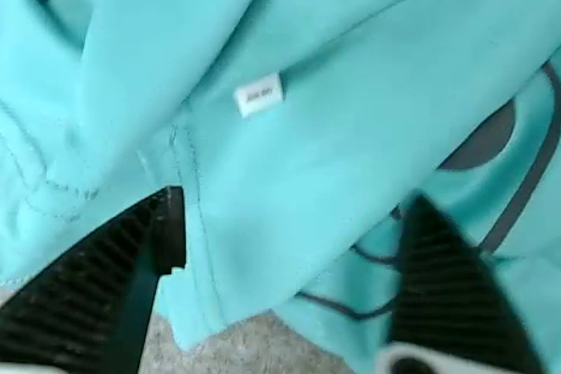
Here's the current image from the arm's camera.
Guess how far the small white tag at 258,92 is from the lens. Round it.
Around 15 cm
